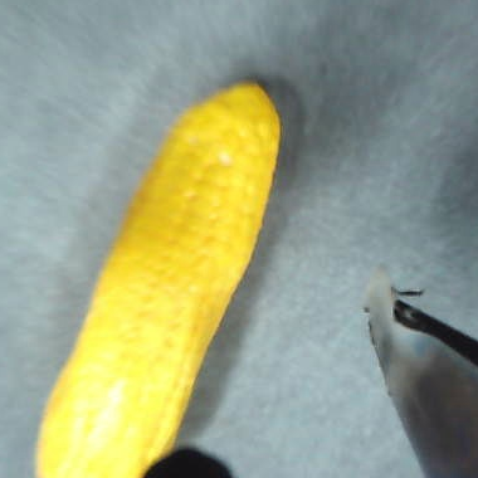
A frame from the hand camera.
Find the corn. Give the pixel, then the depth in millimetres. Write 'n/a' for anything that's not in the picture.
<169, 286>, 155 millimeters
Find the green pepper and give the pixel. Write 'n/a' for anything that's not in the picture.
n/a
